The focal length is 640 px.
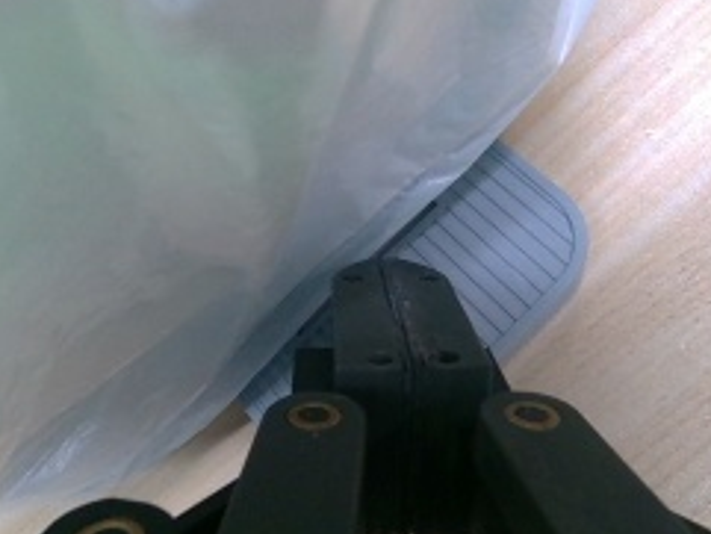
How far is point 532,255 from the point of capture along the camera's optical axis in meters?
0.12

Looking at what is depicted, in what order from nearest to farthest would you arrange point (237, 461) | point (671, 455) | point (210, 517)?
point (210, 517) → point (671, 455) → point (237, 461)

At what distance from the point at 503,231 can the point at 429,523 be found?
6.0 cm

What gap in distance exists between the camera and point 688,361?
0.11 meters

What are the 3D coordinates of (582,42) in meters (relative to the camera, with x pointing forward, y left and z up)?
(0.140, -0.049, 0.048)

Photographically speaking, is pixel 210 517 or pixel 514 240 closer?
pixel 210 517

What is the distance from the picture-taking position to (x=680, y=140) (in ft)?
0.41

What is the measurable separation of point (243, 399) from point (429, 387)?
63 millimetres

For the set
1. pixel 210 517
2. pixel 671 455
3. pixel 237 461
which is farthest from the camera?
pixel 237 461

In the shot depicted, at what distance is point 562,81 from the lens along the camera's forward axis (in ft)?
0.45

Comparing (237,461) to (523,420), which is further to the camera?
(237,461)

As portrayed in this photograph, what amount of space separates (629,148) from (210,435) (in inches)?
4.02

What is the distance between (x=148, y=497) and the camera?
0.431 feet

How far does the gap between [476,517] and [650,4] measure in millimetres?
116

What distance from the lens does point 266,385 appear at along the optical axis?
12.3cm

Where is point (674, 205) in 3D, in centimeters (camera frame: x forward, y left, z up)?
(12.0, -5.9, 1.1)

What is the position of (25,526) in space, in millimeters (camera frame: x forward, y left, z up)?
(142, 76, -60)

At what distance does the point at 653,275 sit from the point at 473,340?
53 millimetres

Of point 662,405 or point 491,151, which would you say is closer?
point 662,405

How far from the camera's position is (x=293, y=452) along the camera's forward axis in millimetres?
61

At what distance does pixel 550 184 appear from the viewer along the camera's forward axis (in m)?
0.12

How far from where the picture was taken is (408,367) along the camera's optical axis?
76mm
